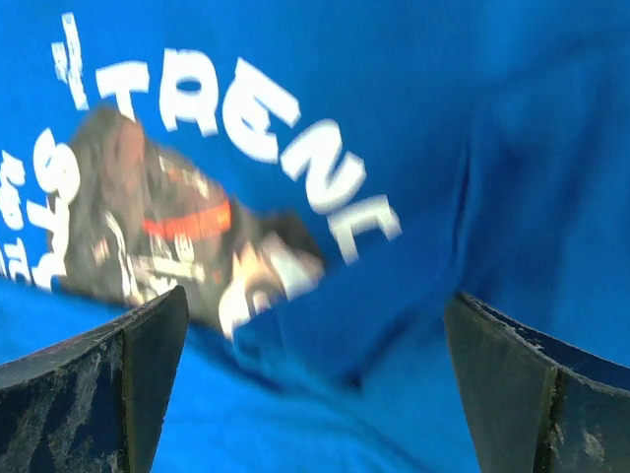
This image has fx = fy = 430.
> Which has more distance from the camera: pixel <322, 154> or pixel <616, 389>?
pixel <322, 154>
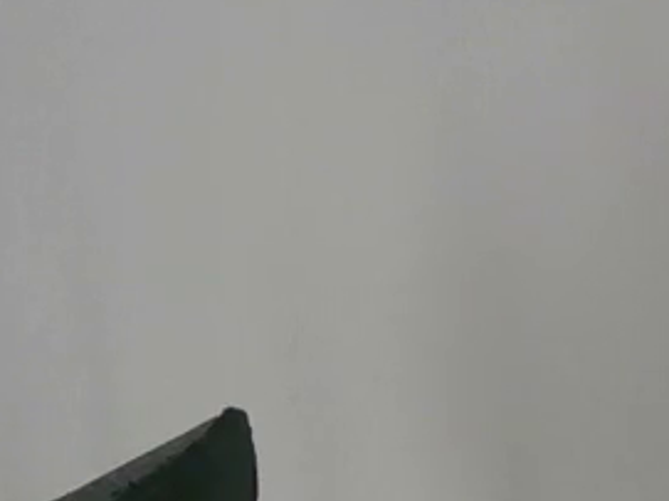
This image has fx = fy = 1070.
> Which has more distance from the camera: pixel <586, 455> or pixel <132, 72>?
pixel <132, 72>
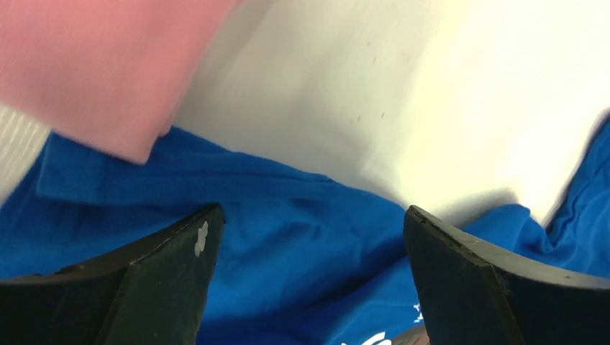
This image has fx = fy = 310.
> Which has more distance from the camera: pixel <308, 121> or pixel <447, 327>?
pixel <308, 121>
